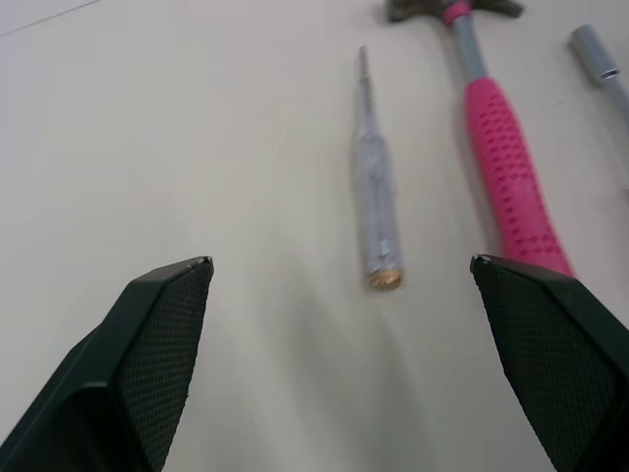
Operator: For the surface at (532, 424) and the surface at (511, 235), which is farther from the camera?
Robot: The surface at (511, 235)
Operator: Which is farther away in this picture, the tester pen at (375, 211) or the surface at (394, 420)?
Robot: The tester pen at (375, 211)
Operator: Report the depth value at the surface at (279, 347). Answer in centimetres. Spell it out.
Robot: Fourteen centimetres
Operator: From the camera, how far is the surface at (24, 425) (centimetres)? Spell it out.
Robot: Five centimetres
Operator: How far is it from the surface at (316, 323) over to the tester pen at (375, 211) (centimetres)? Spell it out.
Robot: Five centimetres
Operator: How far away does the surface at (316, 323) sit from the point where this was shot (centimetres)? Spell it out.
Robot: Fifteen centimetres
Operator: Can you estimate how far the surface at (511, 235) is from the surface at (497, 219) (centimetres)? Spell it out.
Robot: One centimetre
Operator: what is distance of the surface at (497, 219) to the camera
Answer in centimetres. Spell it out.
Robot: Fifteen centimetres
